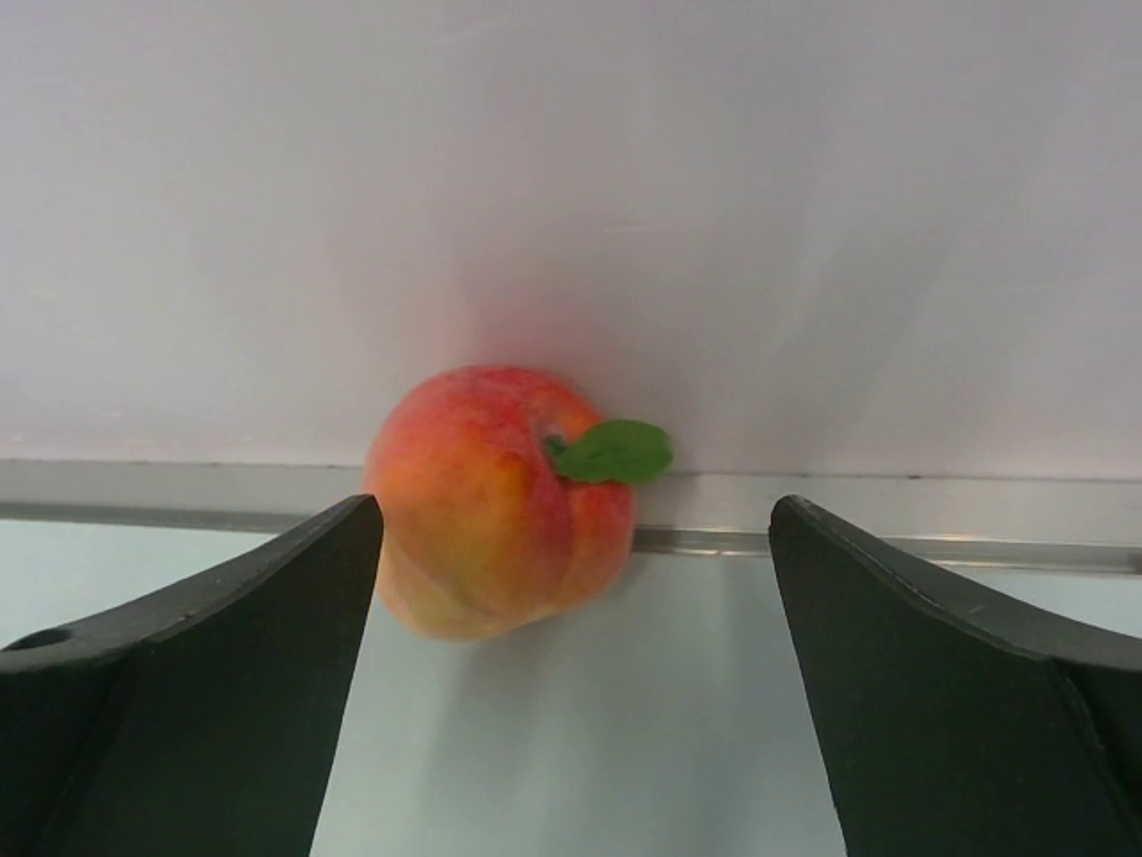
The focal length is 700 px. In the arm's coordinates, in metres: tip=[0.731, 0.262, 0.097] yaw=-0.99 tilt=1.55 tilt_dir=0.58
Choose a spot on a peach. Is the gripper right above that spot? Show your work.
Peach: at (496, 543)
Where the gripper would land: (598, 563)
Gap right in the image: about -0.018 m
Gap up in the image: about -0.005 m (as if seen from straight overhead; perspective puts the point's pixel above the landing spot)
Image right, in the arm's axes = (cos(yaw), sin(yaw)) = (cos(-0.99), sin(-0.99)) = (0.549, -0.836)
Image up, in the arm's axes = (-sin(yaw), cos(yaw)) = (0.836, 0.549)
Move = gap right * image right + gap up * image up = -0.018 * (0.549, -0.836) + (-0.005) * (0.836, 0.549) = (-0.014, 0.012) m
Target = tip + move = (0.731, 0.262) + (-0.014, 0.012) = (0.717, 0.274) m
Length of the move = sqrt((-0.014)^2 + 0.012^2) = 0.018 m
Lined up (within 0.02 m)? 0.018 < 0.02, so yes
